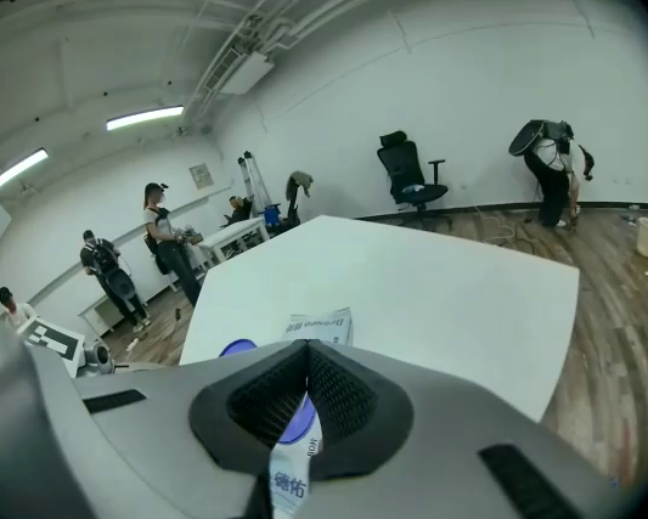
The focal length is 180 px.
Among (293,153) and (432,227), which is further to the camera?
(293,153)

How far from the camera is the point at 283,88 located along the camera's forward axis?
2228 millimetres

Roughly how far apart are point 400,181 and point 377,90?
124.3 centimetres

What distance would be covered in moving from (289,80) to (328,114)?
0.93m

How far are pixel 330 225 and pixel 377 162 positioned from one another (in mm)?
2125

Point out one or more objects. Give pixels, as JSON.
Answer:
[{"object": "pack", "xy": [322, 326]}]

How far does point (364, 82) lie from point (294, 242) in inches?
100.36

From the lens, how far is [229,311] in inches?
15.45

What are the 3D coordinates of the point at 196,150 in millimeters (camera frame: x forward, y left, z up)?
(3187, 2878, 2481)

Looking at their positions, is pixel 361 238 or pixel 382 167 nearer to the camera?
pixel 361 238

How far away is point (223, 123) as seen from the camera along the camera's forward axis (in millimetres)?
3155

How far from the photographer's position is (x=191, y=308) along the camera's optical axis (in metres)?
2.08

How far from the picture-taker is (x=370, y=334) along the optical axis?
0.807 ft

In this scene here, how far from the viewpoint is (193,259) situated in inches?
133.53

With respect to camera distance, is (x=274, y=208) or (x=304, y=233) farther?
(x=274, y=208)

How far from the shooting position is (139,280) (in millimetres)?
2488

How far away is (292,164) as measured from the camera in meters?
2.99

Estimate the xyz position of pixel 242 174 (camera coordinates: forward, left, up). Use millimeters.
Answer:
(3695, 1852, 1948)
